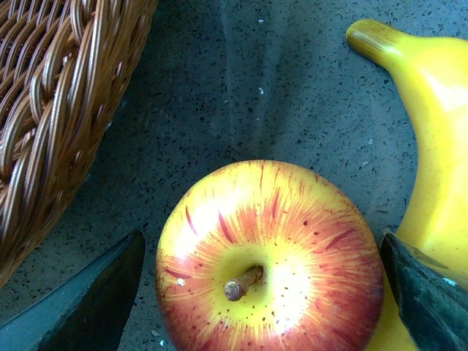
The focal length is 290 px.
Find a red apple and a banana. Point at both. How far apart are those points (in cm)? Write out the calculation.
Red apple: pixel (270, 217), depth: about 7.7 cm
Banana: pixel (428, 67), depth: about 12.3 cm
Offset across the image: about 9.3 cm
Depth offset = 12.3 - 7.7 = 4.6 cm
Straight-line distance = sqrt(offset across the image^2 + depth offset^2) = sqrt(9.3^2 + 4.6^2) = 10.4 cm
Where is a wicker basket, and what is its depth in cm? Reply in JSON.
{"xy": [70, 54], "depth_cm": 8.1}
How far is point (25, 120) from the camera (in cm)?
7.6
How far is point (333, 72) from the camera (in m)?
0.156
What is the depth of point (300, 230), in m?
0.077
